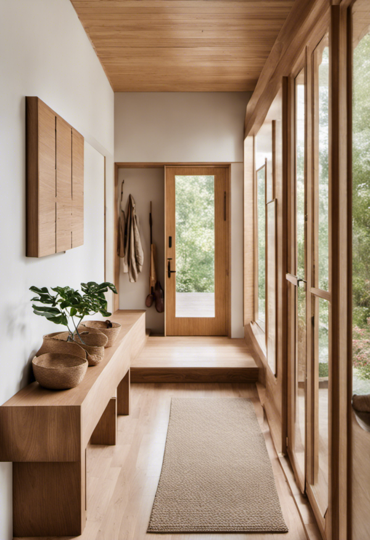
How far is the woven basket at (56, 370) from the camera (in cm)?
178.5
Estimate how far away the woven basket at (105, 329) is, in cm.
248.2
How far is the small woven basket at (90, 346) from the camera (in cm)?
217.0
